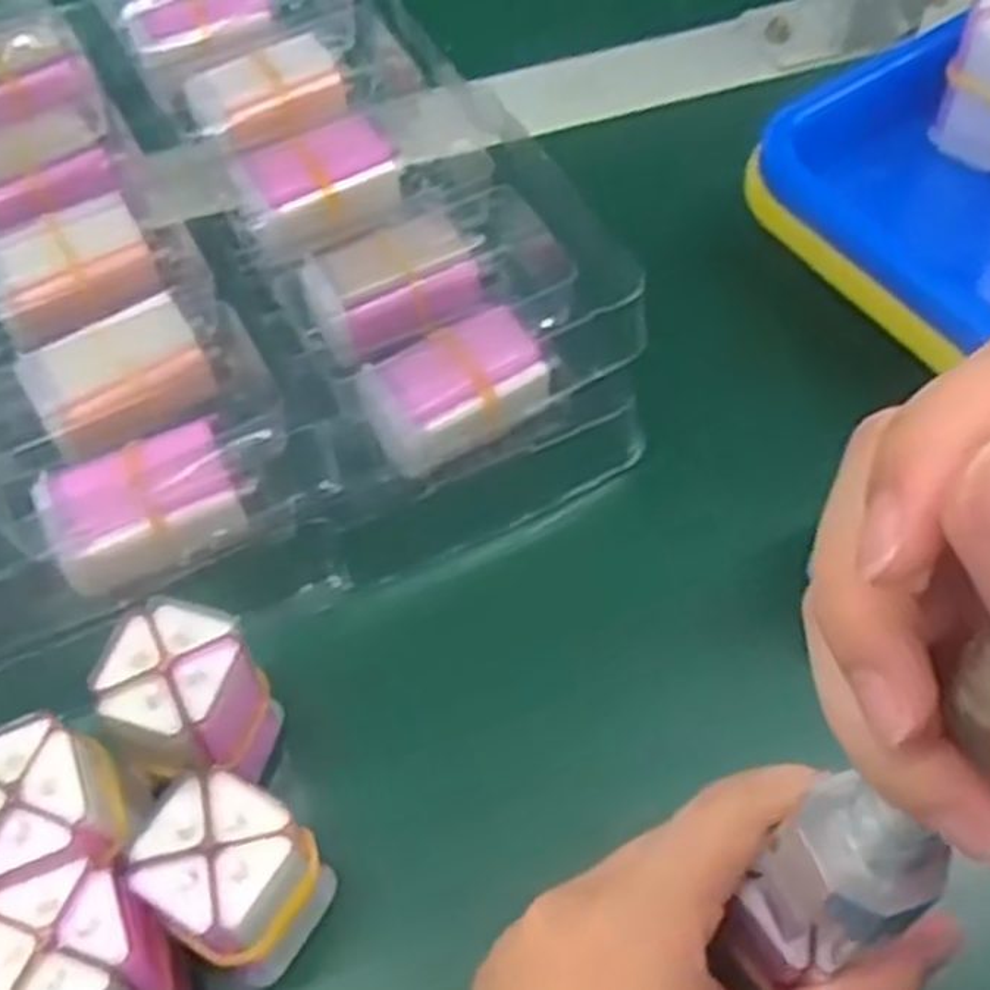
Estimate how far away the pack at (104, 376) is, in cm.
37.4
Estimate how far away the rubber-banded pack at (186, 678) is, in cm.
31.2
